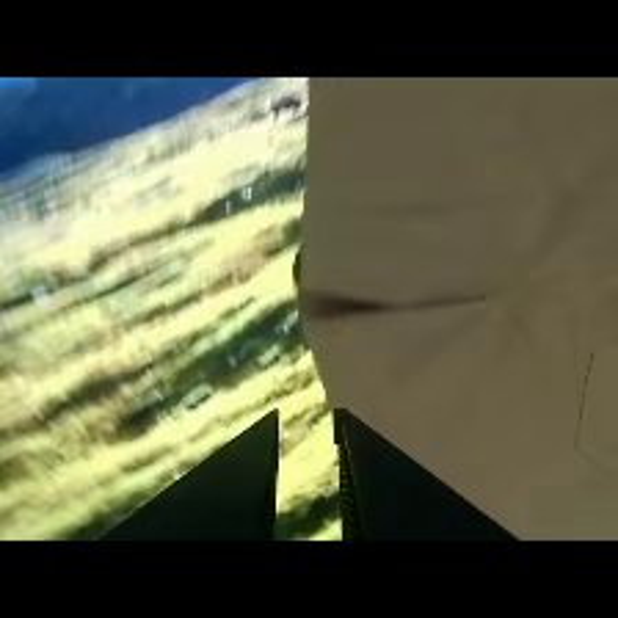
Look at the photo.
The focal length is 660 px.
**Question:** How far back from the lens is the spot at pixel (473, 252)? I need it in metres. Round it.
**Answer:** 0.41 m

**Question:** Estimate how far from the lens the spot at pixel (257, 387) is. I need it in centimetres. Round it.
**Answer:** 42 cm

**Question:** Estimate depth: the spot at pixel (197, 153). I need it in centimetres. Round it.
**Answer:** 43 cm

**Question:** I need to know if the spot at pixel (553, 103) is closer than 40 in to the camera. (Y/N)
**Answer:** Y

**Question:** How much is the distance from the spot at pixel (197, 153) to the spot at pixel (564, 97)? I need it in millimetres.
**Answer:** 235 mm

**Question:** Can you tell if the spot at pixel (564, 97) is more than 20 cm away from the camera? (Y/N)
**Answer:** Y

